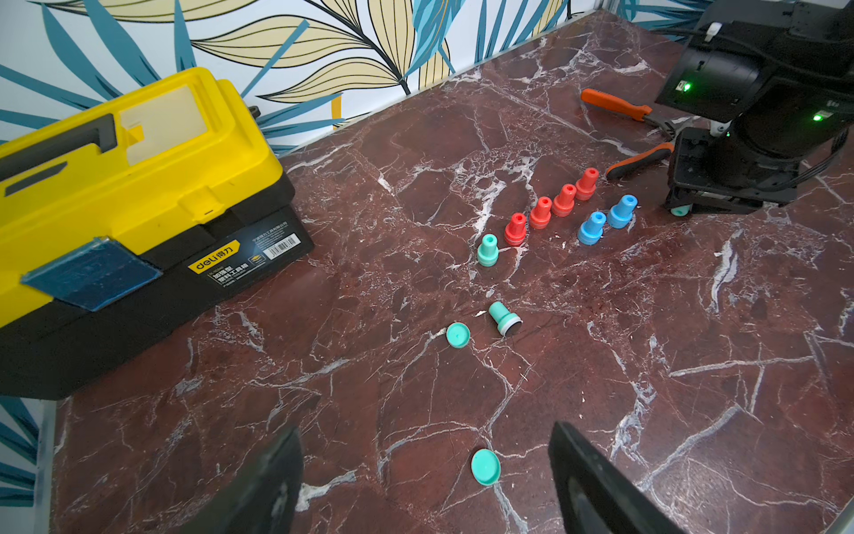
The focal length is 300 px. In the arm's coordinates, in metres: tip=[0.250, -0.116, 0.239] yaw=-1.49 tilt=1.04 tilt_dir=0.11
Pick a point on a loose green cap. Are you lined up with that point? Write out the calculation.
Loose green cap: pixel (485, 467)
Going straight down, the gripper lands at: (439, 459)
Offset right in the image ≈ 0.043 m
Offset up in the image ≈ -0.006 m
Image right, in the arm's axes = (cos(yaw), sin(yaw)) = (cos(-1.49), sin(-1.49)) = (0.081, -0.997)
Image up, in the arm's axes = (-sin(yaw), cos(yaw)) = (0.997, 0.081)
Move = offset right × image right + offset up × image up = 0.043 × (0.081, -0.997) + (-0.006) × (0.997, 0.081) = (-0.002, -0.043) m
Target = tip + move = (0.250, -0.116) + (-0.002, -0.043) = (0.248, -0.159) m
Length of the move = √((-0.002)² + (-0.043)²) = 0.043 m
Lined up (within 0.02 m)? 0.043 ≥ 0.02, so no
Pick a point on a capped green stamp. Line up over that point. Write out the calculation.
Capped green stamp: pixel (487, 250)
Going straight down, the gripper lands at: (439, 459)
Offset right in the image ≈ 0.064 m
Offset up in the image ≈ 0.203 m
Image right, in the arm's axes = (cos(yaw), sin(yaw)) = (cos(-1.49), sin(-1.49)) = (0.081, -0.997)
Image up, in the arm's axes = (-sin(yaw), cos(yaw)) = (0.997, 0.081)
Move = offset right × image right + offset up × image up = 0.064 × (0.081, -0.997) + 0.203 × (0.997, 0.081) = (0.208, -0.047) m
Target = tip + move = (0.250, -0.116) + (0.208, -0.047) = (0.458, -0.163) m
Length of the move = √(0.208² + (-0.047)²) = 0.213 m
Lined up before the move (within 0.02 m)? 0.213 ≥ 0.02, so no
